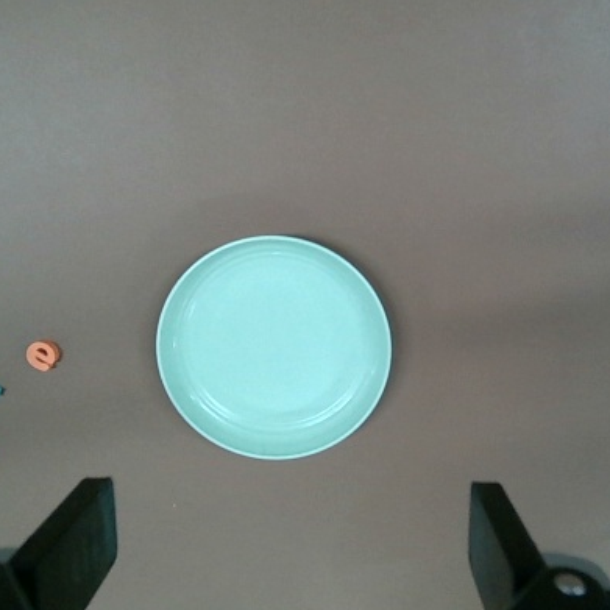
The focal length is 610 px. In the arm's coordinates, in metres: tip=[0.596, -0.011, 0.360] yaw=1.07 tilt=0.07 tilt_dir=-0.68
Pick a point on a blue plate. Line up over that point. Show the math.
Blue plate: at (273, 331)
Where the gripper would land: (325, 269)
Offset right in the picture ≈ -0.047 m
Offset up in the picture ≈ -0.056 m
Picture right, in the arm's axes = (cos(yaw), sin(yaw)) = (cos(1.07), sin(1.07)) = (0.480, 0.877)
Picture up, in the arm's axes = (-sin(yaw), cos(yaw)) = (-0.877, 0.480)
Move = offset right * picture right + offset up * picture up = -0.047 * (0.480, 0.877) + (-0.056) * (-0.877, 0.480) = (0.027, -0.068) m
New position = tip + move = (0.596, -0.011) + (0.027, -0.068) = (0.623, -0.079) m
Distance to move = sqrt(0.027^2 + (-0.068)^2) = 0.073 m
Lined up already (within 0.02 m)? 0.073 >= 0.02, so no
